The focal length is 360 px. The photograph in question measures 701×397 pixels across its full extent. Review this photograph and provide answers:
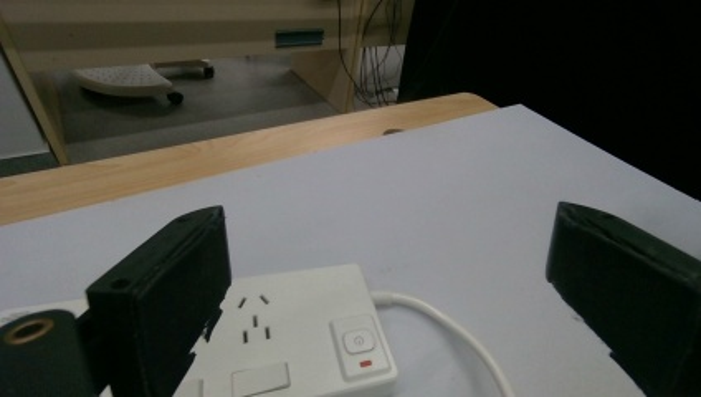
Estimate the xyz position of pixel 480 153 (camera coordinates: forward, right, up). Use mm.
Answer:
(460, 166, 59)

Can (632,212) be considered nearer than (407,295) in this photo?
No

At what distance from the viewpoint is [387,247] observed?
1.026 ft

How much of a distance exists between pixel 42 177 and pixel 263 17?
1151 millimetres

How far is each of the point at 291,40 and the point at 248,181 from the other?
1228 millimetres

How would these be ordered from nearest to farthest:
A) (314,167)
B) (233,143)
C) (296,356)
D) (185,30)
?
(296,356) → (314,167) → (233,143) → (185,30)

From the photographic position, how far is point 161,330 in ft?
0.21

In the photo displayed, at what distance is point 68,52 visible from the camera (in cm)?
106.2

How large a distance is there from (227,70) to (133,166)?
1.80 metres

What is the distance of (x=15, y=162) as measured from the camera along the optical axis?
44.63 inches

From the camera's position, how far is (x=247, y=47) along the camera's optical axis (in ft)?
4.41

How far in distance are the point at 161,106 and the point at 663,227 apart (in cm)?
175.1

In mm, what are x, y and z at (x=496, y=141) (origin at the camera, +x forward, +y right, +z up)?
(490, 200, 79)

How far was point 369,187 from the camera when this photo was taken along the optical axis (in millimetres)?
371

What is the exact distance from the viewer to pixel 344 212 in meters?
0.34

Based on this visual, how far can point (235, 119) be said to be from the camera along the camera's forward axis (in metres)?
1.60

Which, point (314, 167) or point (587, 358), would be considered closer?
point (587, 358)
